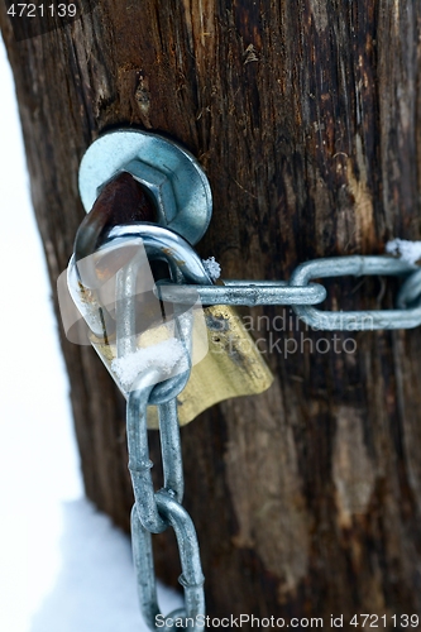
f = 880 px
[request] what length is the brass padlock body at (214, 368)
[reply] 50 mm
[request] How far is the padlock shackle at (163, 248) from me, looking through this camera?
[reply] 268 mm
